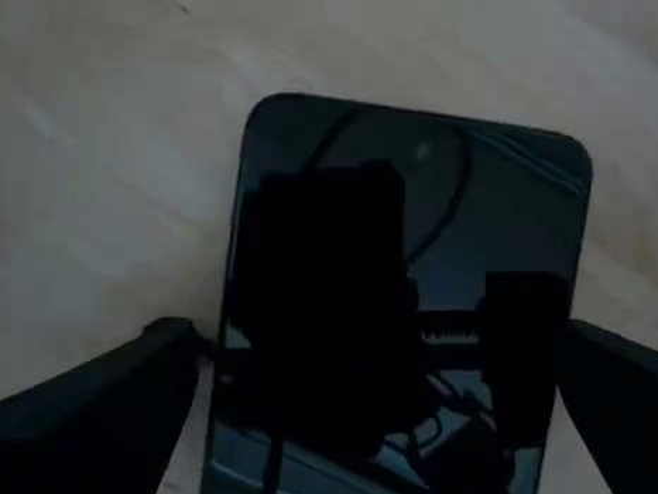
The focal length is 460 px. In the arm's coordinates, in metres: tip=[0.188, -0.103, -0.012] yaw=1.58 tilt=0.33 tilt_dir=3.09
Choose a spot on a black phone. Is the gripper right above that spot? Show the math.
Black phone: pixel (405, 226)
Where the gripper would land: (373, 334)
Offset right in the picture ~ 0.006 m
Offset up in the picture ~ 0.025 m
Picture right, in the arm's axes = (cos(yaw), sin(yaw)) = (cos(1.58), sin(1.58)) = (-0.009, 1.000)
Picture up, in the arm's axes = (-sin(yaw), cos(yaw)) = (-1.000, -0.009)
Move = offset right * picture right + offset up * picture up = 0.006 * (-0.009, 1.000) + 0.025 * (-1.000, -0.009) = (-0.025, 0.006) m
Target = tip + move = (0.188, -0.103) + (-0.025, 0.006) = (0.163, -0.097) m
Distance to move = sqrt((-0.025)**2 + 0.006**2) = 0.026 m
Lined up (within 0.02 m)? 0.026 >= 0.02, so no
